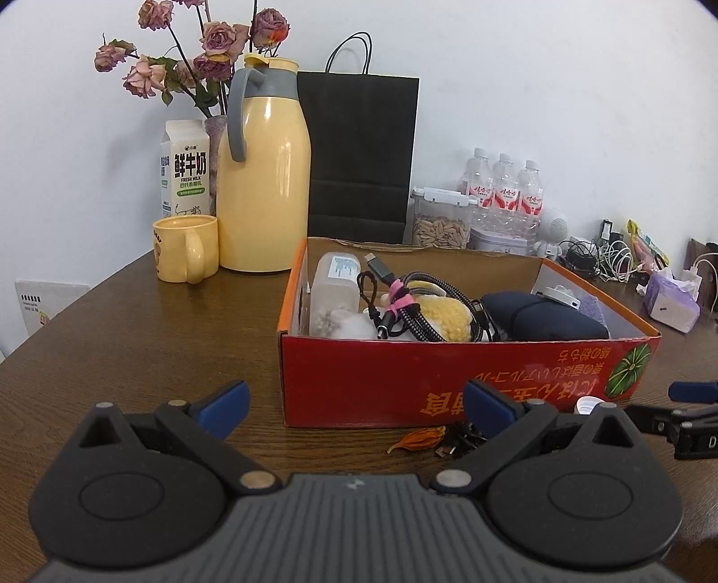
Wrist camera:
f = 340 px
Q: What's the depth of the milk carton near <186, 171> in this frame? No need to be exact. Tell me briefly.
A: The depth of the milk carton near <186, 171> is 474 mm.
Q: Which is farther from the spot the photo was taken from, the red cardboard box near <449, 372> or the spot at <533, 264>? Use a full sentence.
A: Of the red cardboard box near <449, 372> and the spot at <533, 264>, the one sitting further away is the spot at <533, 264>.
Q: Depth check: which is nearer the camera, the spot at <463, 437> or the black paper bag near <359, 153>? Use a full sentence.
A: Between the spot at <463, 437> and the black paper bag near <359, 153>, the one more in the foreground is the spot at <463, 437>.
